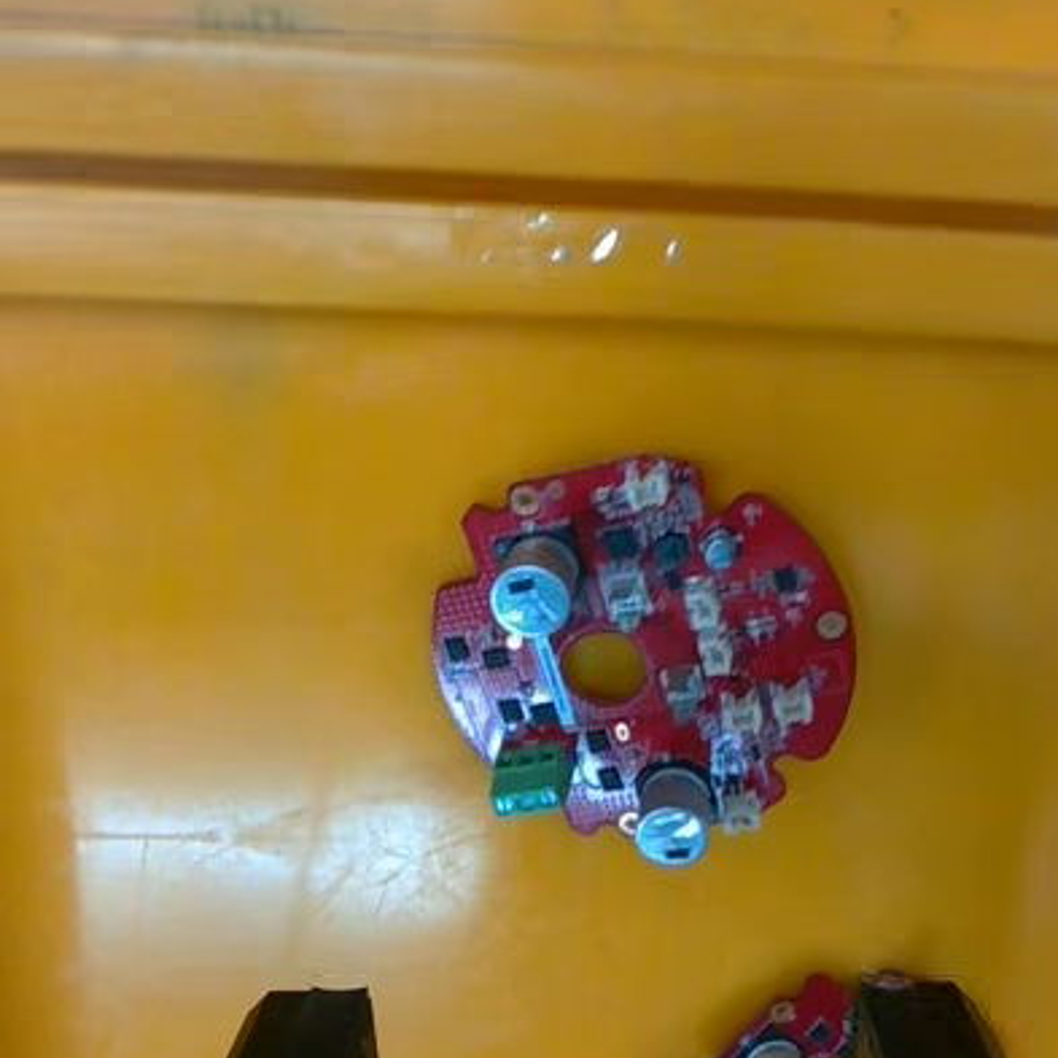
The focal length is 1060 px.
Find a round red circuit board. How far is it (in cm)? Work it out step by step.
Location: (741, 639)
Opposite edges: (434, 649), (851, 639)
Span in pixels = sqrt((851 - 434)**2 + (649 - 639)**2) = 417 px
Actual span ~ 9.0 cm
Depth = focal length * actual span / span in pixels = 1060 * 9.0 / 417 = 22.9 cm
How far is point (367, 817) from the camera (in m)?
0.25
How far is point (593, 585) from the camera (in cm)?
22.2
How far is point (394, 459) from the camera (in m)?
0.22
